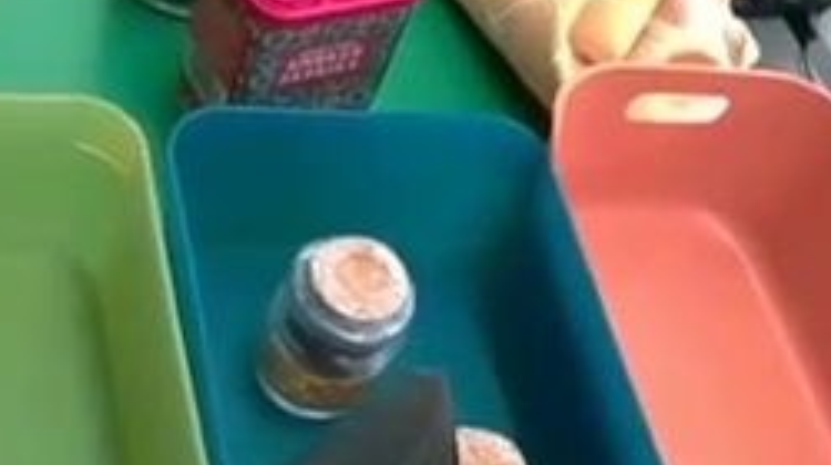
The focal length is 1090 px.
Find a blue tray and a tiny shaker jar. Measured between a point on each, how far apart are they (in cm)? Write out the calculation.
Blue tray: pixel (433, 181), depth ≈ 38.0 cm
Tiny shaker jar: pixel (344, 297), depth ≈ 31.2 cm
Difference across the image ≈ 4.1 cm
Depth difference = 38.0 - 31.2 = 6.8 cm
Distance = √(difference across the image² + depth difference²) = √(4.1² + 6.8²) = 7.9 cm
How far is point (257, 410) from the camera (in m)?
0.342
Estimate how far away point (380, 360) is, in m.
0.331
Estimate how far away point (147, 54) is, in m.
0.414
